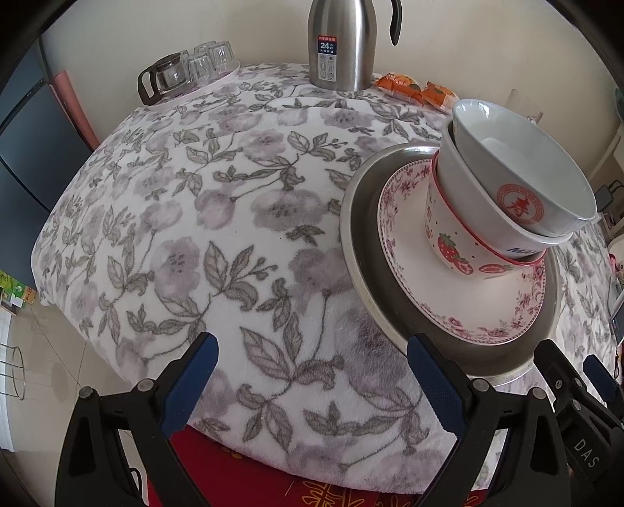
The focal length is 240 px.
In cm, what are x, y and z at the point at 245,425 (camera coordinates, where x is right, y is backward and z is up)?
(-5.4, -16.1, -12.9)

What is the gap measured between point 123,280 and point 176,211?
107 mm

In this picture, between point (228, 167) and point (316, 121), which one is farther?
point (316, 121)

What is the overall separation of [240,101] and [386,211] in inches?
14.78

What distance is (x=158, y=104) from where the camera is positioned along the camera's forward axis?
15.33 inches

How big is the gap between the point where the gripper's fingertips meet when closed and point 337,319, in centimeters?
7.2

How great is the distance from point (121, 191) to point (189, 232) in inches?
7.51

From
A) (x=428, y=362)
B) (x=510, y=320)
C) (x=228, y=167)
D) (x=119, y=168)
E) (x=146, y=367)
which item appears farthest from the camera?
(x=119, y=168)

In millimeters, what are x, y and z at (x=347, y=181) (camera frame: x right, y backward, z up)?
(42, -259, 99)

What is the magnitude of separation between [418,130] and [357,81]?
0.16m

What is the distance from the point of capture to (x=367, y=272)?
0.506ft

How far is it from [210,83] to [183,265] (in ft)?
1.56

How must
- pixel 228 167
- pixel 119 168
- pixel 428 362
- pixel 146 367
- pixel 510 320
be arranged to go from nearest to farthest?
1. pixel 428 362
2. pixel 510 320
3. pixel 146 367
4. pixel 228 167
5. pixel 119 168

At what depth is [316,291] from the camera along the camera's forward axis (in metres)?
0.21

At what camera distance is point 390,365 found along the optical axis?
0.18m

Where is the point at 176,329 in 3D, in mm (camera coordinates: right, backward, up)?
(-128, -196, -58)

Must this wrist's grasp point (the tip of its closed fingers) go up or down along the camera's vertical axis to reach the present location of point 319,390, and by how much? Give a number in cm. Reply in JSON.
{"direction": "down", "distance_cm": 6.3}

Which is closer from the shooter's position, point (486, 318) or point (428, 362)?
point (428, 362)

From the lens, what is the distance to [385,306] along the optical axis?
0.14m

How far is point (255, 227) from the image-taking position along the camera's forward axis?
0.780ft

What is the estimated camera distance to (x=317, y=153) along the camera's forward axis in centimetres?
28.1

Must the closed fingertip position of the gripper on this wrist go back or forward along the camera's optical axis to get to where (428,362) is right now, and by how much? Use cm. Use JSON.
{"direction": "back", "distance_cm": 4.6}

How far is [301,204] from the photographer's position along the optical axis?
24.7cm

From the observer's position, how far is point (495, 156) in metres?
0.08

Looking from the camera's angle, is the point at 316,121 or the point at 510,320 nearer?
the point at 510,320

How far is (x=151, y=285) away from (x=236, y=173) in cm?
16.7

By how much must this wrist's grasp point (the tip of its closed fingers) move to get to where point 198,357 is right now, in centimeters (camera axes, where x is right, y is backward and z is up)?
(-4.7, 4.3, -0.3)
